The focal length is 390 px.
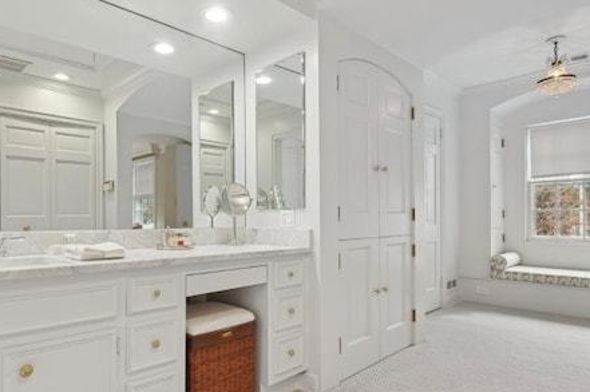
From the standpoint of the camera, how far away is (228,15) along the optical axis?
235cm

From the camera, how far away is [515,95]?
16.2 feet

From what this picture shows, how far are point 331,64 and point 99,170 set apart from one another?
162 cm

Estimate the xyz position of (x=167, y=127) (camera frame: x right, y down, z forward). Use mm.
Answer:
(-901, -477, 2648)

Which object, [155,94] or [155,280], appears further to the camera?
[155,94]

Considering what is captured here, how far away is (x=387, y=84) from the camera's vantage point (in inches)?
126

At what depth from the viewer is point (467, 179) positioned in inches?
205

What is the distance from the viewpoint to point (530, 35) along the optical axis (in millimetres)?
3820

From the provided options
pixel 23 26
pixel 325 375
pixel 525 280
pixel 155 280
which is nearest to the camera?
pixel 155 280

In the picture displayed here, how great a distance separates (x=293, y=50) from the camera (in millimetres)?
2640

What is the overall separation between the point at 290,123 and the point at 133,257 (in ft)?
4.56

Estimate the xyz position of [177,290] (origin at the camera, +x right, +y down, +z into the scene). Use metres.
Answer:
(-0.57, 0.46, 1.79)

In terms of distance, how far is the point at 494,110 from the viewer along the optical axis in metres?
5.18

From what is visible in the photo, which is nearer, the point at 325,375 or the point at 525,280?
the point at 325,375

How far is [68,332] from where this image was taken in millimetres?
1400

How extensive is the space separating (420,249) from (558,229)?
2.69 metres

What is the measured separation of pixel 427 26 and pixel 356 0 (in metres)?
0.66

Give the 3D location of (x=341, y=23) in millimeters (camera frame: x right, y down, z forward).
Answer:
(300, -1167, 2728)

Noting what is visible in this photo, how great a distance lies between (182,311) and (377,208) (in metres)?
1.74

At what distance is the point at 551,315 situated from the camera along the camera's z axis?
15.1 ft

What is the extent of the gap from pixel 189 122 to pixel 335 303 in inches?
64.4

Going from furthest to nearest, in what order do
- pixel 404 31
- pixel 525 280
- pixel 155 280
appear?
pixel 525 280 > pixel 404 31 > pixel 155 280

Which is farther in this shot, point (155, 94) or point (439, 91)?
point (439, 91)
